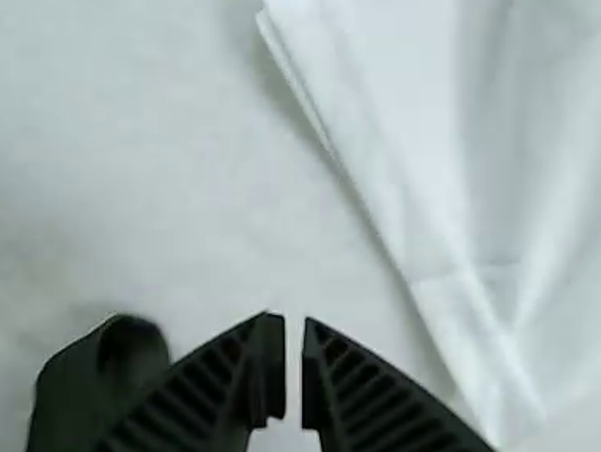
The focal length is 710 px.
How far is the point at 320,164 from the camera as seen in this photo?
19.9cm

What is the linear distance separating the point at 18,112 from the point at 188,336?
80mm

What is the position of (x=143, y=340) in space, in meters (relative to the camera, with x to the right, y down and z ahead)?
(-0.045, 0.033, 0.207)

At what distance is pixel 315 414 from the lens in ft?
0.372

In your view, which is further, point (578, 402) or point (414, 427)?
point (578, 402)

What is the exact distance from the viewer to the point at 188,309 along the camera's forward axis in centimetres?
21.4

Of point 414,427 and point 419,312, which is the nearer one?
point 414,427

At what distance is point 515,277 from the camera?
204 millimetres

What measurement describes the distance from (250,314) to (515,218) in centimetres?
8.2

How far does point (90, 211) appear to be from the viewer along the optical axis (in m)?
0.208

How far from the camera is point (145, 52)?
7.65 inches

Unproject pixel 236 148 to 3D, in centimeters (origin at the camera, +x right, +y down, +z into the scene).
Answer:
(-1.8, -2.2, 19.9)

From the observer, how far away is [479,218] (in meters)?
0.201

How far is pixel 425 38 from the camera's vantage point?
18.7 cm

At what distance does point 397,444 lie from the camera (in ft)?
0.308

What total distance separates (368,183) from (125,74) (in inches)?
2.88

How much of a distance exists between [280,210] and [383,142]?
0.035 m

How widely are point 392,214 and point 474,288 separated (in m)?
0.033

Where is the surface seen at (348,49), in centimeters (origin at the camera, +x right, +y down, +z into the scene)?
(1.3, -4.7, 18.9)

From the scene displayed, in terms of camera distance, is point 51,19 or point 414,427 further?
point 51,19

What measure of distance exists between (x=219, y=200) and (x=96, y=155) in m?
0.037
